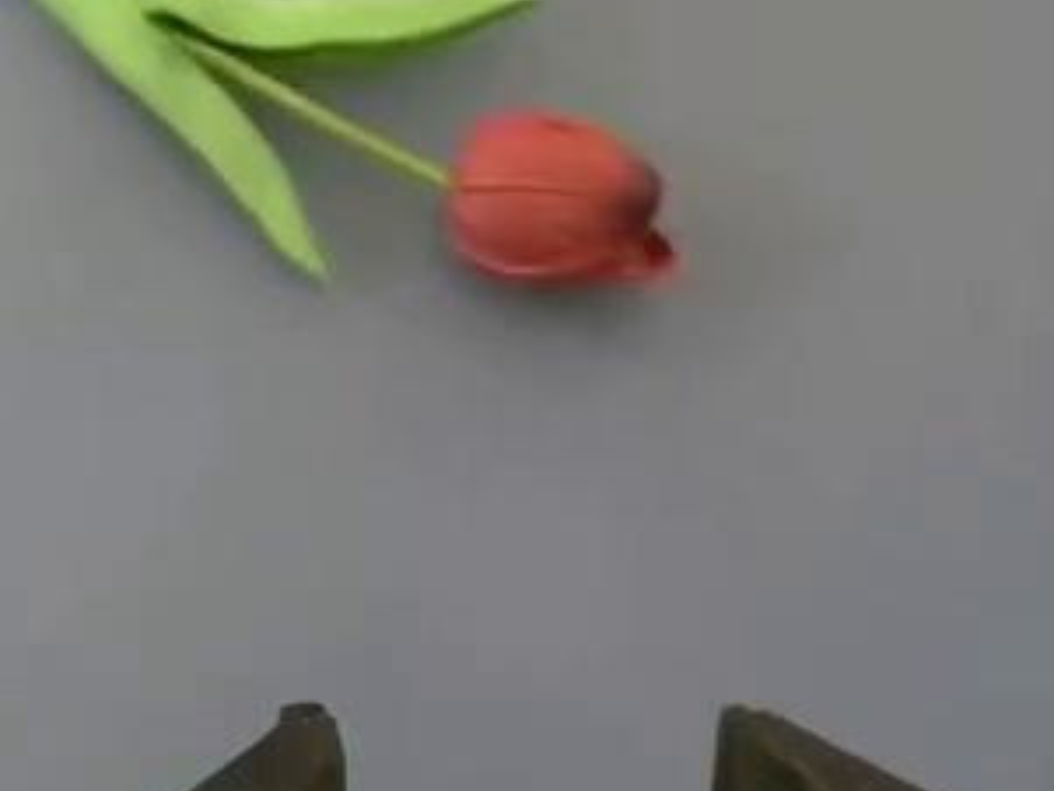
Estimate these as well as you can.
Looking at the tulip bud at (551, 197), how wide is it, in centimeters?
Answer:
Around 4.1cm
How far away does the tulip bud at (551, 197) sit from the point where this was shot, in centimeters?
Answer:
Around 21.8cm
